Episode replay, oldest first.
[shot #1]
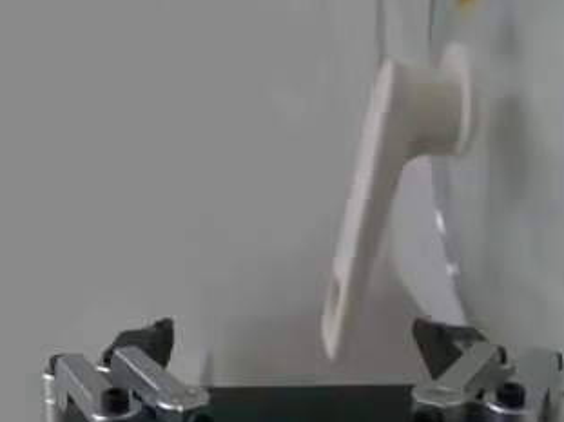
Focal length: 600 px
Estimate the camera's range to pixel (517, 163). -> around 30.3 centimeters
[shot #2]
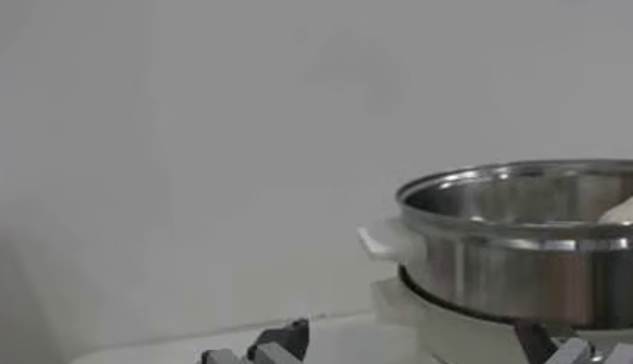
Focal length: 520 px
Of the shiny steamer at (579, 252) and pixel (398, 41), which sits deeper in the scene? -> pixel (398, 41)
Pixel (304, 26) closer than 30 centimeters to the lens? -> nope
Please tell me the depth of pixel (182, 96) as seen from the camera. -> around 68.9 centimeters
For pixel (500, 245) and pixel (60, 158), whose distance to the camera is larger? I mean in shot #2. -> pixel (60, 158)
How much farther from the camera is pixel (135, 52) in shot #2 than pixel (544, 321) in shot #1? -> 39.4 centimeters
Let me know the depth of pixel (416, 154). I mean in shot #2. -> around 72.0 centimeters
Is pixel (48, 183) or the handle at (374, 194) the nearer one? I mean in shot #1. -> the handle at (374, 194)
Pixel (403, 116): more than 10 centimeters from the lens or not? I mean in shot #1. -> yep
